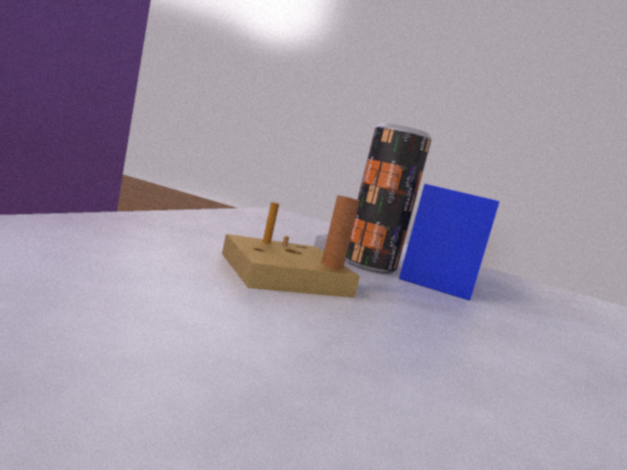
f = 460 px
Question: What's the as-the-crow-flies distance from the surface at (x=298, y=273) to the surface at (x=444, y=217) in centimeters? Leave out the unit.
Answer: 16.3

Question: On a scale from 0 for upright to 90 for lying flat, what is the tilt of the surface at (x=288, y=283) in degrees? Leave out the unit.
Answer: 0

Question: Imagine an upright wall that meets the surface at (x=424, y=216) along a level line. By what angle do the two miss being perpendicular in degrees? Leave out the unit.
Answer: 90

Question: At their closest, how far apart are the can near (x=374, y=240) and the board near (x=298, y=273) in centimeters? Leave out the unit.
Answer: 4.7

